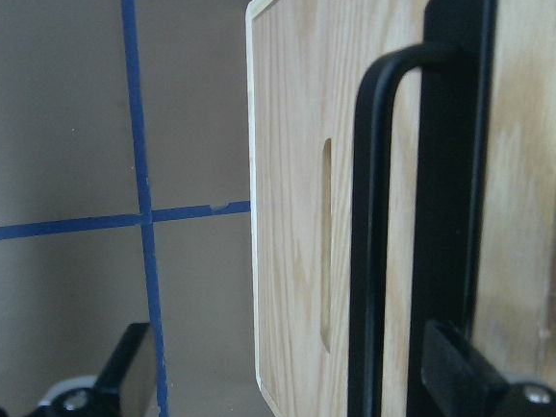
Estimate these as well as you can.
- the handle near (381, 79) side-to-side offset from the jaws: 1.0 in to the right
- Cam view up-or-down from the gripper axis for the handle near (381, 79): up
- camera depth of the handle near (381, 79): 5.3 in
